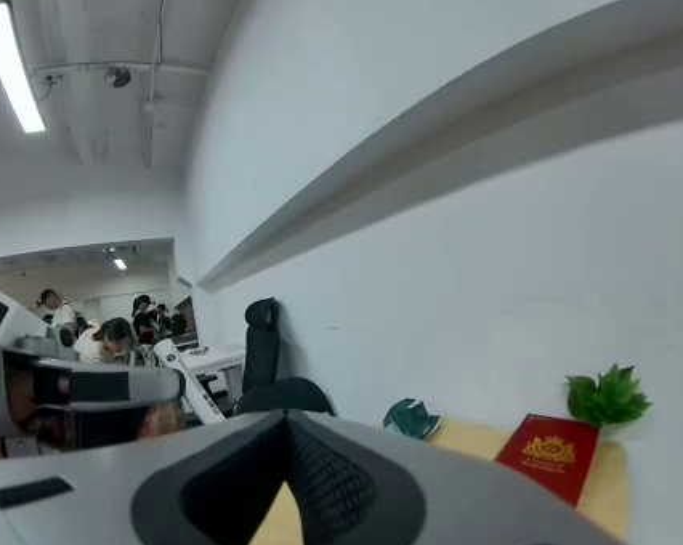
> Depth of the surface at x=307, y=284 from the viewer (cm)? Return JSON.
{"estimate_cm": 109.8}
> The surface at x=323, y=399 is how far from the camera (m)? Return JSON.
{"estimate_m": 1.000}
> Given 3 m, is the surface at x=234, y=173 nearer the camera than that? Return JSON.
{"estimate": true}
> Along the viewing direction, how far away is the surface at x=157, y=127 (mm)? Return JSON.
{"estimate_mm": 1919}
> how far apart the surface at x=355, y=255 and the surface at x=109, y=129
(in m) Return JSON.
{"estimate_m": 3.087}
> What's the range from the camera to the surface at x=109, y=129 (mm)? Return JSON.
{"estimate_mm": 1714}
